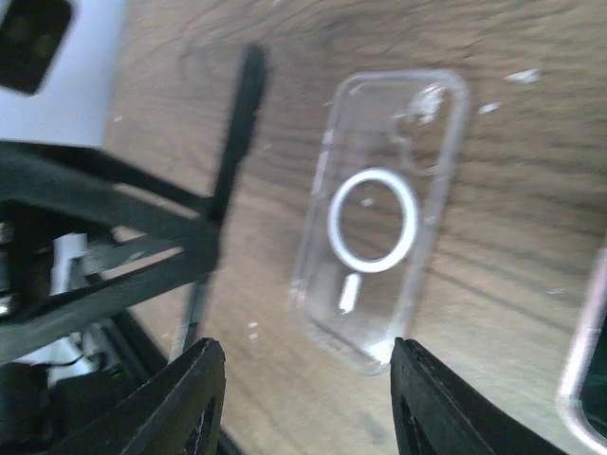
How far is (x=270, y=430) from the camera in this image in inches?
9.75

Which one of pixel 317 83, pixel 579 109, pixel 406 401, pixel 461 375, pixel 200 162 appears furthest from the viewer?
pixel 200 162

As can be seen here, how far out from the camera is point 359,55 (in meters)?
0.21

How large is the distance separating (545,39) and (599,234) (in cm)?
8.1

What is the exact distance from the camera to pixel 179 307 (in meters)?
0.34

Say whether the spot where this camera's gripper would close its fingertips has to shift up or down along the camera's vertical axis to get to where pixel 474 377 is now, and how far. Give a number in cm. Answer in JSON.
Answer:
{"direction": "down", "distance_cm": 3.1}

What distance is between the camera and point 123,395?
38.3 cm

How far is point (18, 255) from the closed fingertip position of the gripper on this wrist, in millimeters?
92

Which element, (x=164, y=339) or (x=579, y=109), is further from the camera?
(x=164, y=339)

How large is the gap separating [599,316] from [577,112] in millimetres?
76

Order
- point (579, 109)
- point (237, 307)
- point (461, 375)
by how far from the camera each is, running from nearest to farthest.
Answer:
point (579, 109) < point (461, 375) < point (237, 307)

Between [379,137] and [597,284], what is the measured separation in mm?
118

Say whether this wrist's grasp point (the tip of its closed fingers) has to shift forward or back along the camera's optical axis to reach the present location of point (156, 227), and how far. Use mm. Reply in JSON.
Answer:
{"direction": "forward", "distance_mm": 23}

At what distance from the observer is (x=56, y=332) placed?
0.362ft

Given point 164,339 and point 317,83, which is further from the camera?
point 164,339

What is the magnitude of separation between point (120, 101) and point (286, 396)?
0.44 metres

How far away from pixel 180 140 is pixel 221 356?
0.31 metres

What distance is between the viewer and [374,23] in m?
0.21

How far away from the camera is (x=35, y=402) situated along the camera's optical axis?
0.33m

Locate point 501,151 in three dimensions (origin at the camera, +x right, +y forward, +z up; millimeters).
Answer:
(86, 158, 33)

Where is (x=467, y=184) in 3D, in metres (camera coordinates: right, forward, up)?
(0.075, 0.167, 0.020)

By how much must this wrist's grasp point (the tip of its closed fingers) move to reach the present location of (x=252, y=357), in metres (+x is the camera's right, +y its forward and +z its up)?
(-0.037, 0.170, -0.059)

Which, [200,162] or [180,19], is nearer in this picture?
[200,162]

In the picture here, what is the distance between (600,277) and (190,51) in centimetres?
37.3

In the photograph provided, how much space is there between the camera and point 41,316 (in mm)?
108

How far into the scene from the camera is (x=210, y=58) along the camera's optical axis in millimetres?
335

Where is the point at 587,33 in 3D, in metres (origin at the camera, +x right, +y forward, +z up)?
(0.109, 0.139, 0.074)
